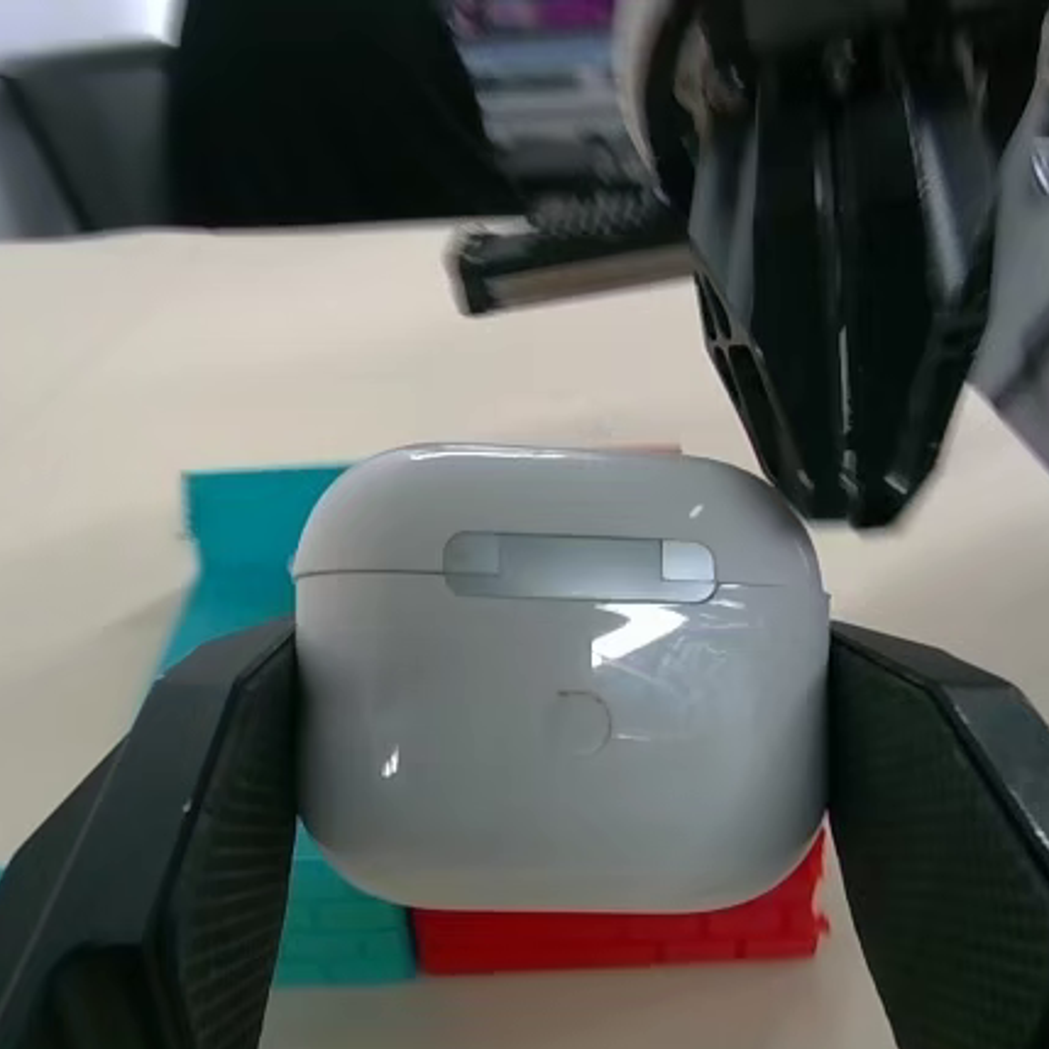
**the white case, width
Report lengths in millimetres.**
Roughly 49 mm.

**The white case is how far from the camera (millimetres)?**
Roughly 88 mm.

